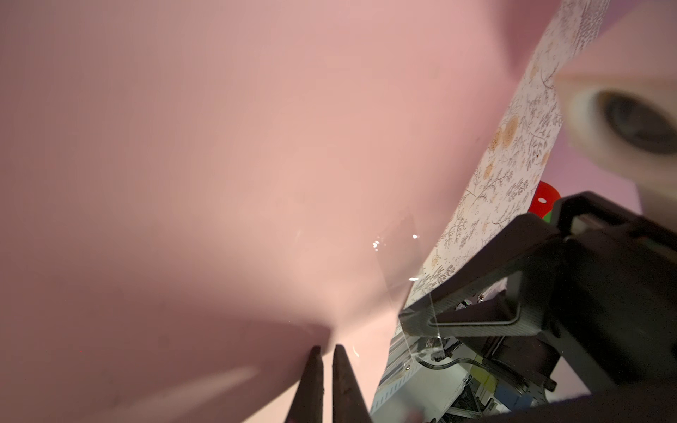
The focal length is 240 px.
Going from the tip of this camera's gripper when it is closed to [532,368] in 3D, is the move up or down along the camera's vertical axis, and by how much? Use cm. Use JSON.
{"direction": "down", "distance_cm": 13.5}

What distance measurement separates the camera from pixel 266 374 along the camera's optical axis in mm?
78

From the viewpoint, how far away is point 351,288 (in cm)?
9.0

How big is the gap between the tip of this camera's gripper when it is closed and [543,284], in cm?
10.8

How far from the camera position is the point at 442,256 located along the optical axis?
328 millimetres

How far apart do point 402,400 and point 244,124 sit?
20.60 inches

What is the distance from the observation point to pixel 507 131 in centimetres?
30.9

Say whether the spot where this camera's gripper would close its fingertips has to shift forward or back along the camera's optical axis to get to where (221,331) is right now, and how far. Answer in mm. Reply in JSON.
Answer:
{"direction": "back", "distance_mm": 32}

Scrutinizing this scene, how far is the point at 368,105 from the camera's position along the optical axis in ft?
0.171

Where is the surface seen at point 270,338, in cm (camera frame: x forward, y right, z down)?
(7.4, -1.8, 3.4)

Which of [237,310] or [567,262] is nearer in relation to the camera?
[237,310]

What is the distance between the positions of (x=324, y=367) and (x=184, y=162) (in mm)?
88

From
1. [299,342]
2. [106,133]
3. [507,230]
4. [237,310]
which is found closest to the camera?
[106,133]

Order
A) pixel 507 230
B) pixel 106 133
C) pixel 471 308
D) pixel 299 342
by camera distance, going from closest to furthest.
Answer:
pixel 106 133, pixel 299 342, pixel 507 230, pixel 471 308

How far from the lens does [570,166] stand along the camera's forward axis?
1.632 ft

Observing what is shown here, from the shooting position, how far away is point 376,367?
0.129 m

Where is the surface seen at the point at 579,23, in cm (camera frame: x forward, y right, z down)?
(32.8, 34.6, -25.5)

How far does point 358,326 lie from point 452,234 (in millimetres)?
267

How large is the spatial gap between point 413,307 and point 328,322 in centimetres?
5.3

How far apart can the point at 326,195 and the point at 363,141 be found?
15mm

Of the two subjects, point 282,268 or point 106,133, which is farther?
point 282,268

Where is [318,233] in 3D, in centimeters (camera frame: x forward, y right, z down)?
(6.5, -0.3, 0.3)

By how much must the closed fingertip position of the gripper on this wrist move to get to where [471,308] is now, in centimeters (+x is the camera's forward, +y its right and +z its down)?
(4.0, 8.2, -0.5)

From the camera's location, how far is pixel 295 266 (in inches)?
2.67

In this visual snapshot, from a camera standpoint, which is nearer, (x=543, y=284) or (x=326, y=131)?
(x=326, y=131)

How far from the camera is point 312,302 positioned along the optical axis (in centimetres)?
8.1
